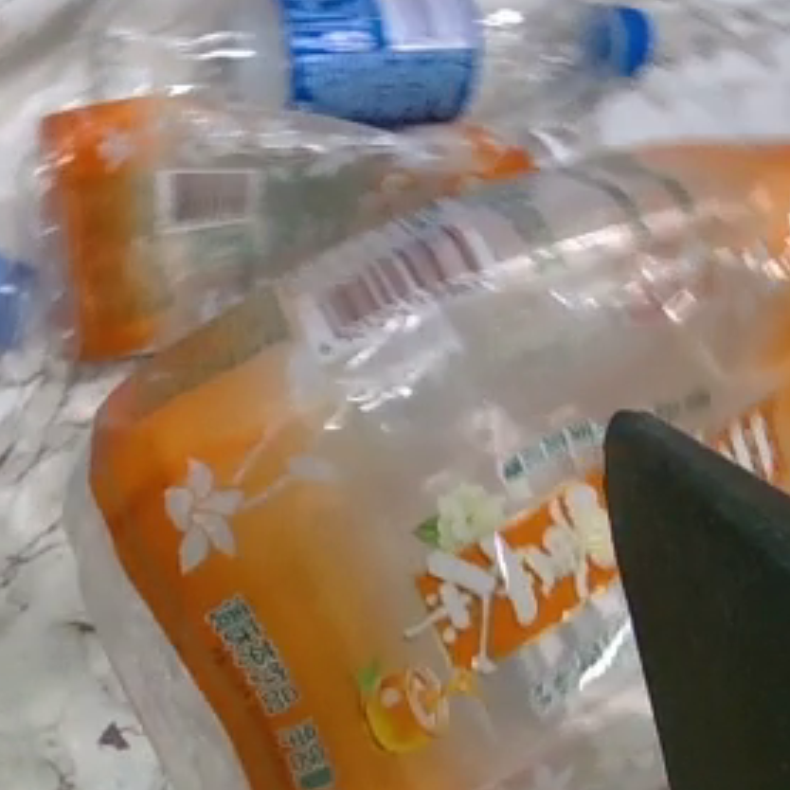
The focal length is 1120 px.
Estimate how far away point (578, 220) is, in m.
0.184
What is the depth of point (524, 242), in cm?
18.3
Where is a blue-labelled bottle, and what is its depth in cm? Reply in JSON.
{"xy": [353, 46], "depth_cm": 38.7}
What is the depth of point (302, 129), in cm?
37.0
